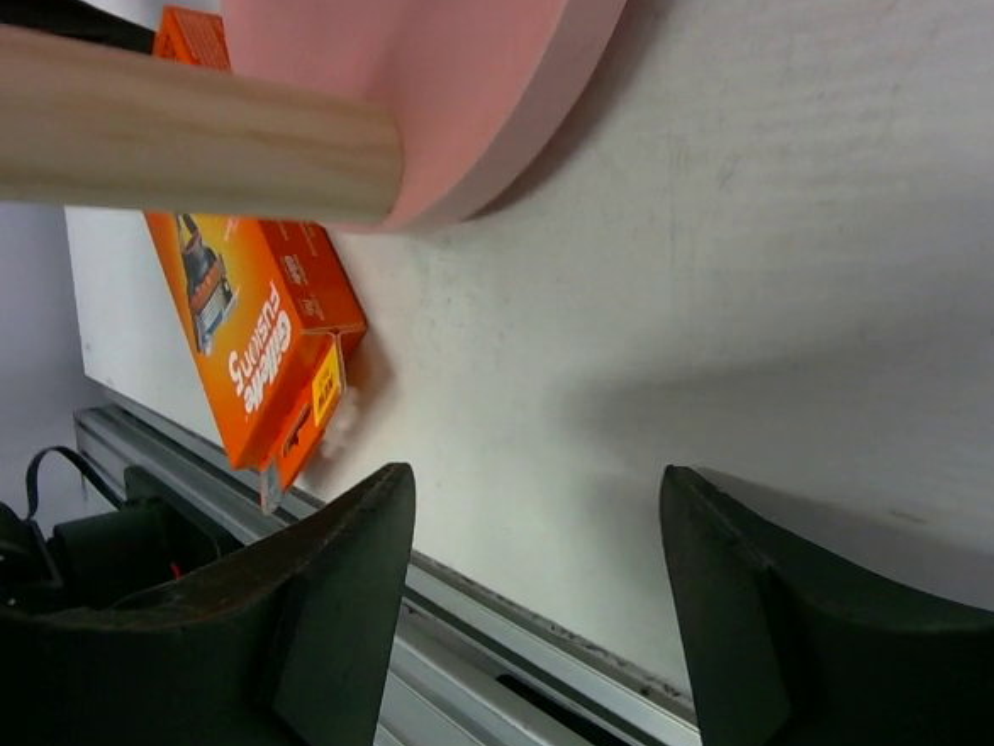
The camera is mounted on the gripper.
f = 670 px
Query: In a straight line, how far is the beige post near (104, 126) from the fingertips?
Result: Estimated at 0.104 m.
